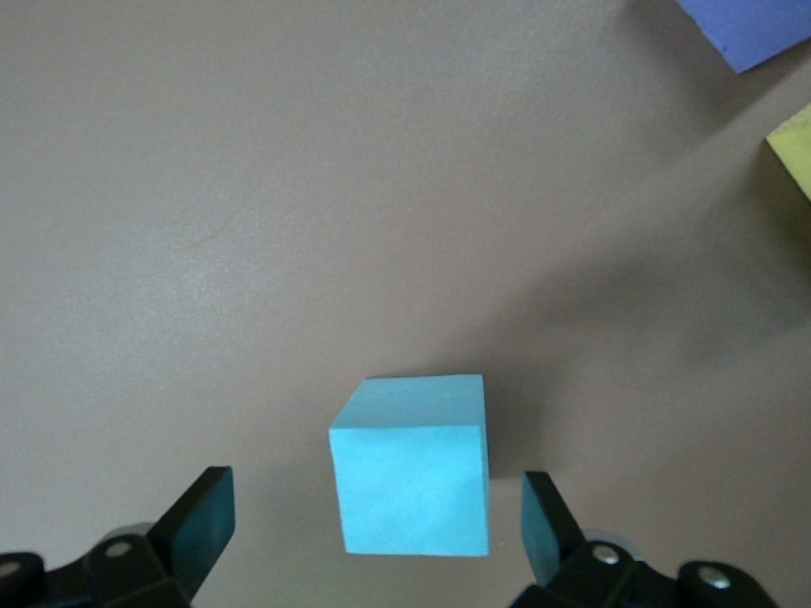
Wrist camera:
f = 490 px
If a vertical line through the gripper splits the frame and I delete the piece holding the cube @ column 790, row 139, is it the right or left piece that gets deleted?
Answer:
Right.
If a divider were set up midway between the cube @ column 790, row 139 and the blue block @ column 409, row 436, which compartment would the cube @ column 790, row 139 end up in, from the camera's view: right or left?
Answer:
Right.
